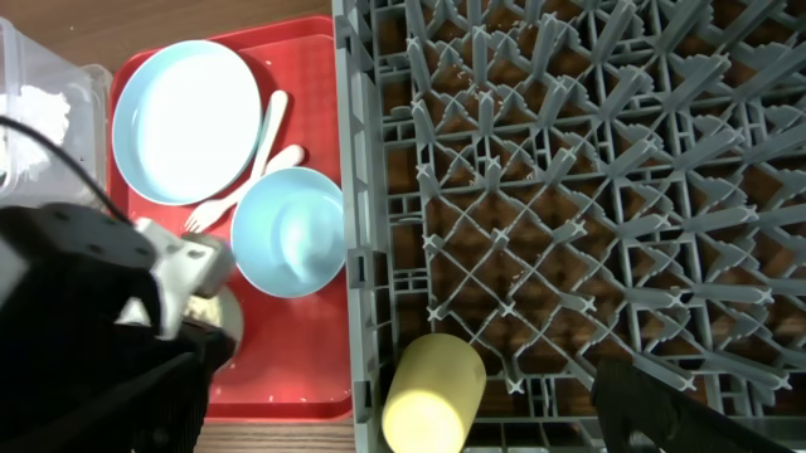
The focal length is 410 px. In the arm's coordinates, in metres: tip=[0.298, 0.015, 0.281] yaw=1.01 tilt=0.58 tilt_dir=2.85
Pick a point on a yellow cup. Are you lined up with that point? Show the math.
Yellow cup: pixel (432, 393)
Going straight down, the gripper lands at: (454, 304)
Offset right in the picture ≈ -0.011 m
Offset up in the picture ≈ -0.053 m
Picture right, in the arm's axes = (cos(yaw), sin(yaw)) = (cos(1.01), sin(1.01)) = (0.532, 0.847)
Picture up, in the arm's axes = (-sin(yaw), cos(yaw)) = (-0.847, 0.532)
Move = offset right × picture right + offset up × picture up = -0.011 × (0.532, 0.847) + (-0.053) × (-0.847, 0.532) = (0.039, -0.038) m
New position = tip + move = (0.298, 0.015) + (0.039, -0.038) = (0.337, -0.023) m
Distance to move = √(0.039² + (-0.038)²) = 0.054 m
Lined up (within 0.02 m)? 0.054 ≥ 0.02, so no
